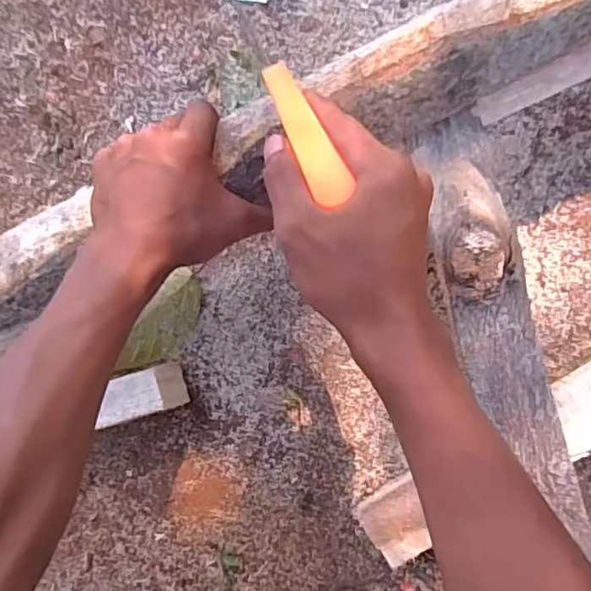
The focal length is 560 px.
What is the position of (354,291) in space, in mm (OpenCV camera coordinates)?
(30, 0, 275)

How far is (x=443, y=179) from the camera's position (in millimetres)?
415

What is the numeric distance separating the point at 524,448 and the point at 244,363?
0.255 m

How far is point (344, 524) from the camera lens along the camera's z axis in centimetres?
48.3

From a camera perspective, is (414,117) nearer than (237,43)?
Yes

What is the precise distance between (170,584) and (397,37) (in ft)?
1.654

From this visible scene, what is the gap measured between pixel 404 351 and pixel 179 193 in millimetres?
192

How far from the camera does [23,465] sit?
0.893 feet

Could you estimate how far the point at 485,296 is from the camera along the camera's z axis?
1.298 ft

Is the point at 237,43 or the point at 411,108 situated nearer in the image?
the point at 411,108

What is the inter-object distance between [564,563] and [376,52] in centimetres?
33.5

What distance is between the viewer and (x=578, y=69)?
425mm

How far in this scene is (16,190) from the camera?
23.24 inches

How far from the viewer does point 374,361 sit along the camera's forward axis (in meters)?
0.280

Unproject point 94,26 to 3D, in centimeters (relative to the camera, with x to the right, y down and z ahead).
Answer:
(-19.4, -25.6, 59.1)

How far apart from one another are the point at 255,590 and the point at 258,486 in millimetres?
99

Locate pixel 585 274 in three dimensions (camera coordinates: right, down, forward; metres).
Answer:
(0.244, -0.014, 0.458)

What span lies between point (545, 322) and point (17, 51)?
573mm

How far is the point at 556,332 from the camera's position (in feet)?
1.502

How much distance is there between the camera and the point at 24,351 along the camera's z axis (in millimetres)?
317
